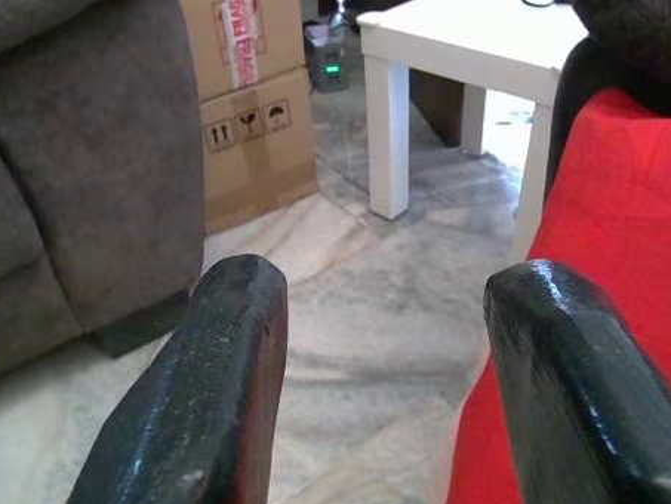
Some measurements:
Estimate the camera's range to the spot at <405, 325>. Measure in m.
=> 0.870 metres.
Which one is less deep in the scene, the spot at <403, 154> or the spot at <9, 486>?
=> The spot at <9, 486>.
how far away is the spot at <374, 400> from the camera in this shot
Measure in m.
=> 0.775 metres.
